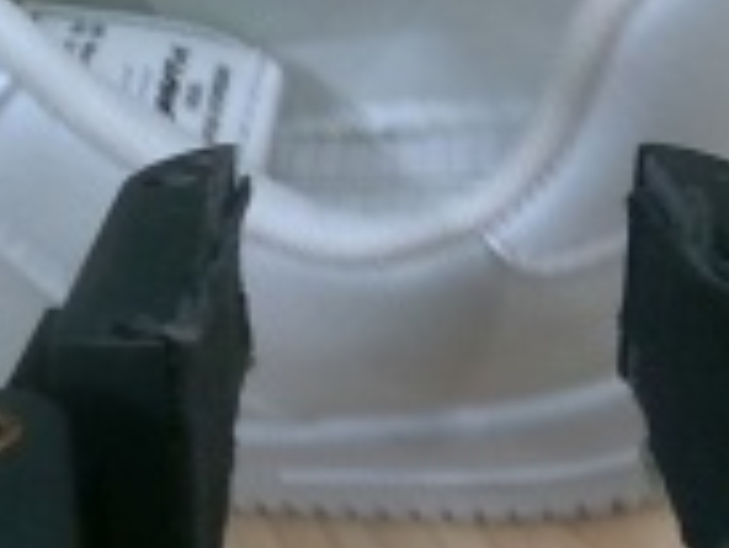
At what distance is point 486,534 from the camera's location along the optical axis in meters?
0.19

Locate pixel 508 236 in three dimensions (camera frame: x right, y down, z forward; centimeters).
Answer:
(1.9, -0.5, 15.6)

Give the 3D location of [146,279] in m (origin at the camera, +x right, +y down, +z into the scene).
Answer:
(-0.015, 0.000, 0.081)

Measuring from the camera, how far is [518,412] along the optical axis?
0.587 ft

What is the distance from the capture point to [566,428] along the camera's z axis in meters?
0.18

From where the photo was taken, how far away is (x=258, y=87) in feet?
0.61

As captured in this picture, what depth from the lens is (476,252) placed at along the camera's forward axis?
0.16m

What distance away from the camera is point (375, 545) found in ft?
0.64

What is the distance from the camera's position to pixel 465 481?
0.19m

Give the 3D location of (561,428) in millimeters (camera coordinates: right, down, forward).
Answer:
(30, 23, 180)

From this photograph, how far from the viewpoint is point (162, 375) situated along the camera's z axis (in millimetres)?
74

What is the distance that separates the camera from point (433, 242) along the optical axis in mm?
158
